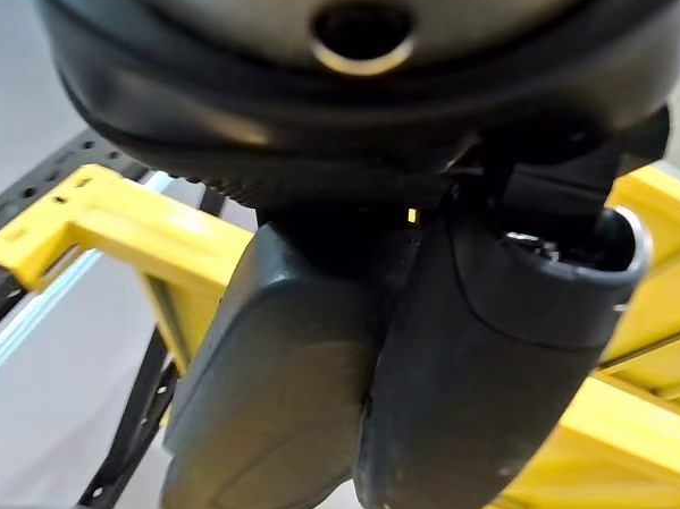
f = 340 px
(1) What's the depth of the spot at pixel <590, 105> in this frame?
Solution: ~46 mm.
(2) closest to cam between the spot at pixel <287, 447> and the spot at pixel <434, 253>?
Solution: The spot at pixel <434, 253>.
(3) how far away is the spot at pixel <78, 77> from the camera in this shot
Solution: ~55 mm.
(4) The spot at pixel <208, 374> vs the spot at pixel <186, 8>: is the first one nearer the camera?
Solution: No.
